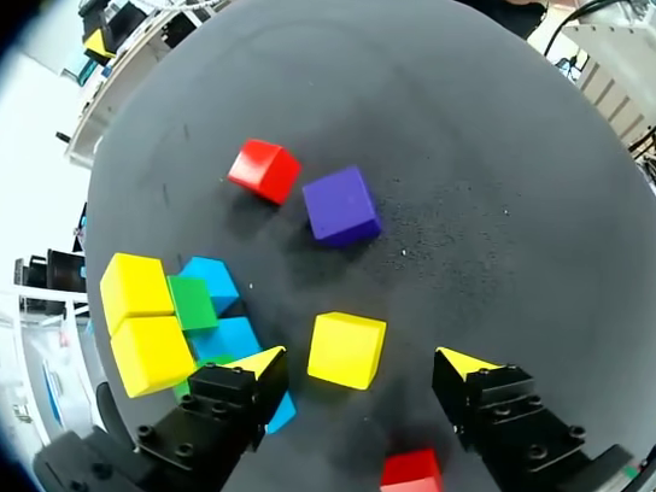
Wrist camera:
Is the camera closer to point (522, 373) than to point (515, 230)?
yes

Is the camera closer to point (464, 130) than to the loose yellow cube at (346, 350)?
no

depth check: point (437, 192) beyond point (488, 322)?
yes

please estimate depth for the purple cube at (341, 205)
4.8 inches

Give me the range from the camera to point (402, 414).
4.7 inches

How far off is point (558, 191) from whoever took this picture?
4.3 inches

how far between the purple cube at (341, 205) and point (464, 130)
3.9 inches

